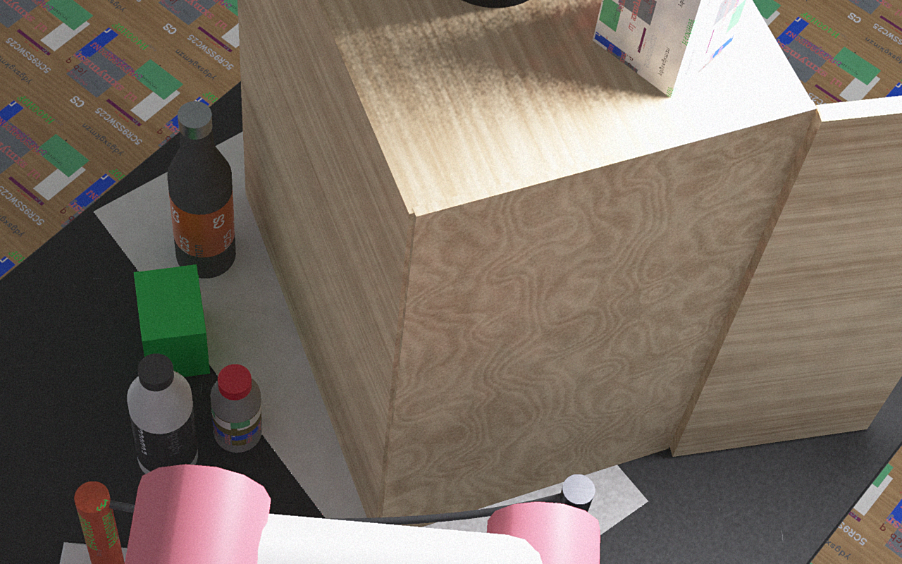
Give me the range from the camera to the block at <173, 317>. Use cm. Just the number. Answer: 157
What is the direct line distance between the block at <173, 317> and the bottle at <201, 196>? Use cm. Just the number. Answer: 12
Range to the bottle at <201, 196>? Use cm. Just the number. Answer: 156
